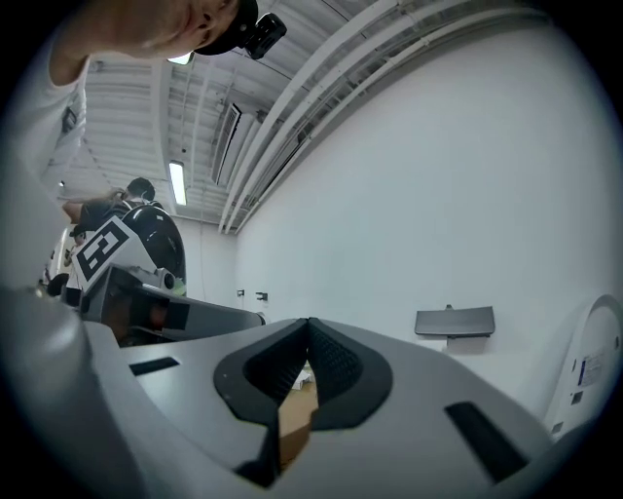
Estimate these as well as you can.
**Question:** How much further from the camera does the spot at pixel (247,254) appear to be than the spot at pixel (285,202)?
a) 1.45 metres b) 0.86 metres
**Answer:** b) 0.86 metres

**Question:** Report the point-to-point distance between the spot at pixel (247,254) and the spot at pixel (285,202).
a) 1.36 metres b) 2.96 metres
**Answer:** a) 1.36 metres

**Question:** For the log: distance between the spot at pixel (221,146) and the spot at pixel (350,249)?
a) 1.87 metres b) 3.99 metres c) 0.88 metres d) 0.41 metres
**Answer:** a) 1.87 metres

